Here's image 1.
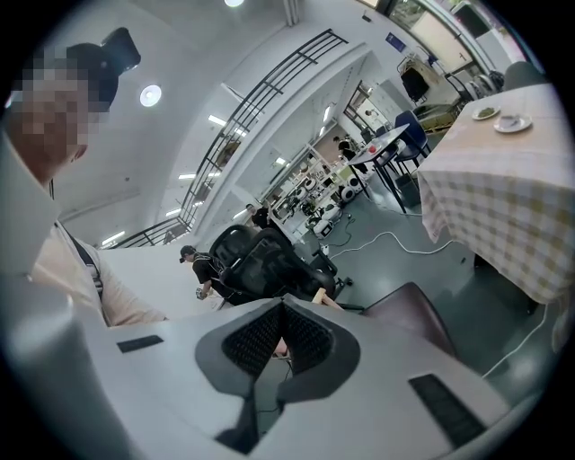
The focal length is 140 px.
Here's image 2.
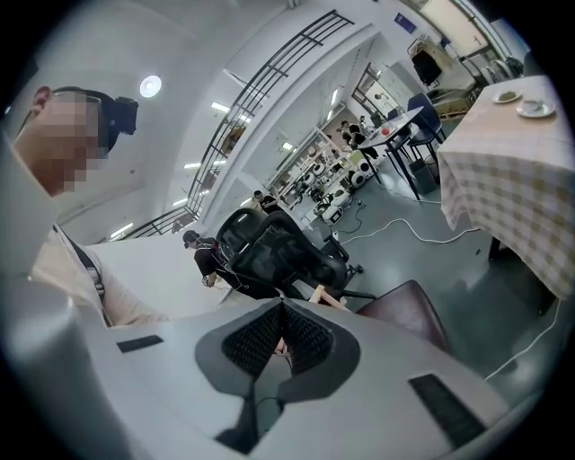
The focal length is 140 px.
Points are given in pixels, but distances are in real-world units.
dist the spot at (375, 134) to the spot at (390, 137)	0.61 m.
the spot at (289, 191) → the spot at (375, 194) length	2.06 m.
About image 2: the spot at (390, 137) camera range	0.89 m.
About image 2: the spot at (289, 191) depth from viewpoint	3.39 m.
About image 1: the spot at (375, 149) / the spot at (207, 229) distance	4.66 m.
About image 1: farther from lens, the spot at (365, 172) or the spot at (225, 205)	The spot at (225, 205).
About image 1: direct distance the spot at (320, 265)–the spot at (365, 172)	3.36 m.
